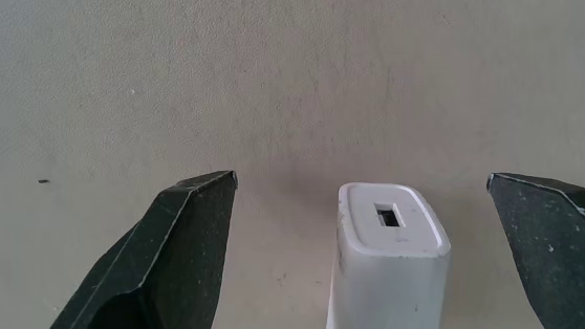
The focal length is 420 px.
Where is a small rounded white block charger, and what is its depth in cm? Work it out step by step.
Location: (394, 249)
Edges: (331, 280), (444, 291)
Size in pixels = sqrt((444 - 331)**2 + (291 - 280)**2) = 114 px
True size ~ 2.6 cm
Depth = focal length * true size / size in pixels = 420 * 2.6 / 114 = 9.6 cm
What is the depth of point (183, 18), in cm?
10.7
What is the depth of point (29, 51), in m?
0.109
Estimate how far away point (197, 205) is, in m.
0.077
